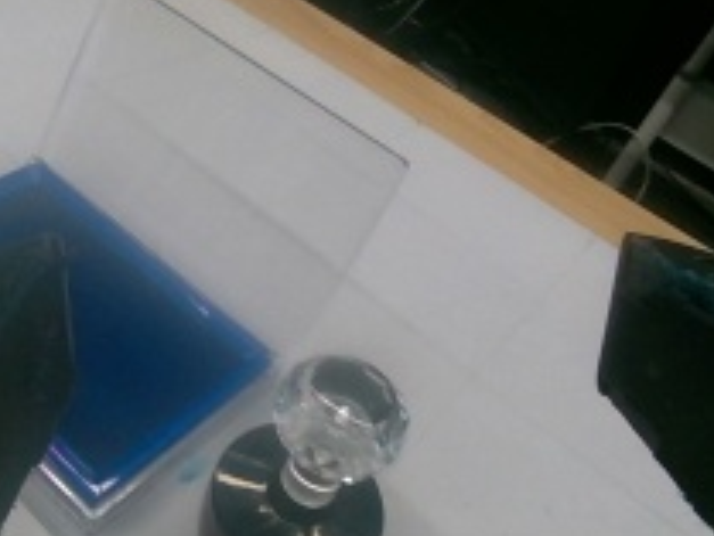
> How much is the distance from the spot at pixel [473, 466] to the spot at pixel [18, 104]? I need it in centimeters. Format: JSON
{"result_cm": 26.3}
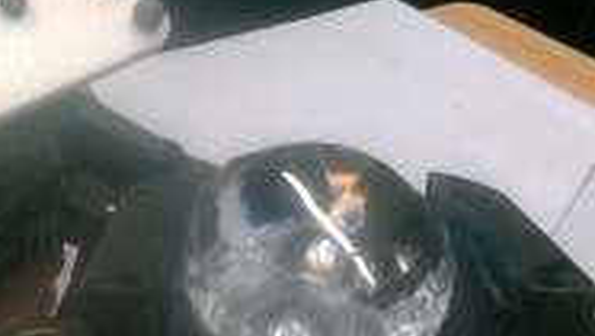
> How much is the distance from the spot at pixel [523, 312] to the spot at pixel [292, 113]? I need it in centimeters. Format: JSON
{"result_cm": 38.6}
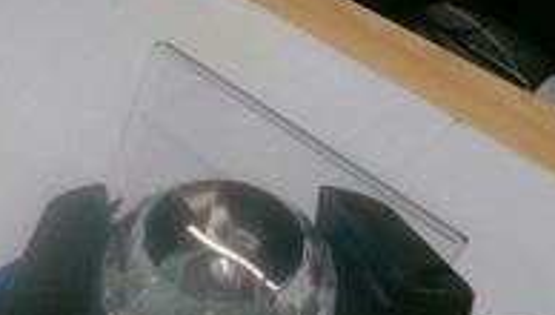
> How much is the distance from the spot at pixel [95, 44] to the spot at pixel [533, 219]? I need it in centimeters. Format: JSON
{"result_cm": 27.7}
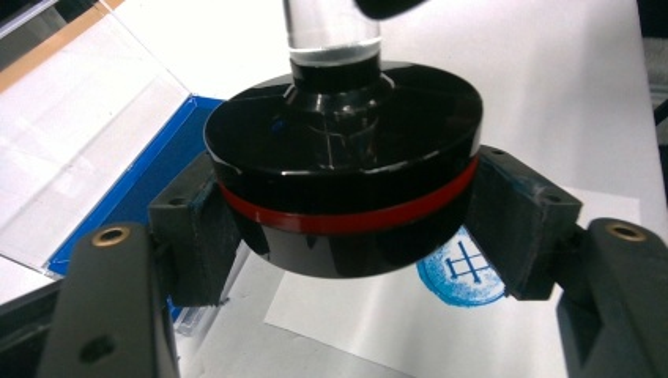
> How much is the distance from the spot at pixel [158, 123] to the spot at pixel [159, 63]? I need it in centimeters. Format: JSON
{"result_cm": 8.5}
